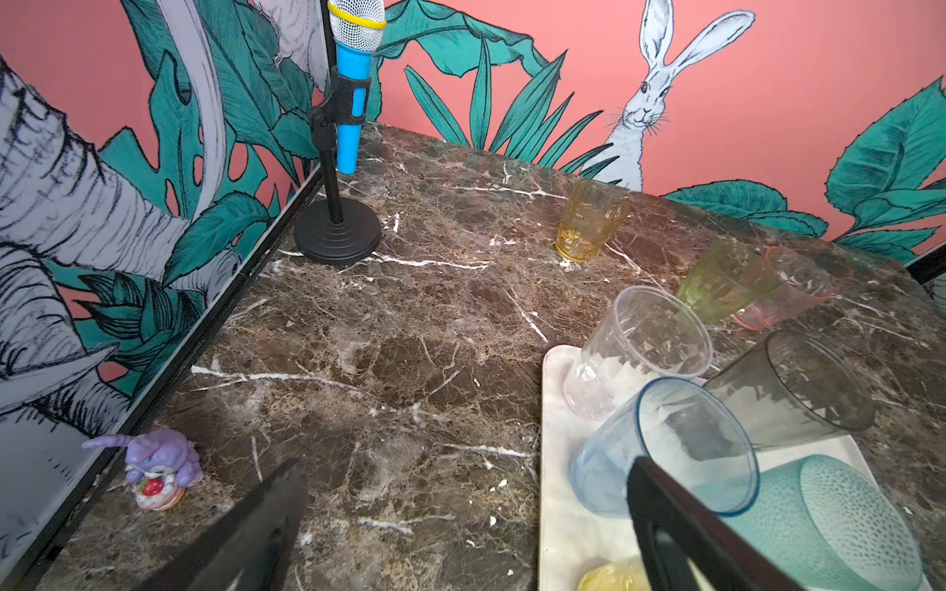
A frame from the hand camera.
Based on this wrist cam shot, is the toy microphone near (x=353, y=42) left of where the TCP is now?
yes
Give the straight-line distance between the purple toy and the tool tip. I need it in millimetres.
275mm from the fingertips.
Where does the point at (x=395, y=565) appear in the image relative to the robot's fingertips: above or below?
The point at (x=395, y=565) appears below the robot's fingertips in the image.
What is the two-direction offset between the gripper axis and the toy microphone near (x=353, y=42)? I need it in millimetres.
Move the gripper 99mm to the left and 139mm up.
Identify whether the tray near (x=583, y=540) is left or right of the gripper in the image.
Right, I think.
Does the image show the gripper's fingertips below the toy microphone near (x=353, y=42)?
Yes.
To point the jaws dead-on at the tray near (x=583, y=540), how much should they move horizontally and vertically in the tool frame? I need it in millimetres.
In gripper coordinates, pointing the fingers straight at the tray near (x=583, y=540) calls for a shift of 110mm to the right and 239mm down.
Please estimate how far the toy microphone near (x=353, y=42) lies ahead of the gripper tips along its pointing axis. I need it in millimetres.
Still 317mm.
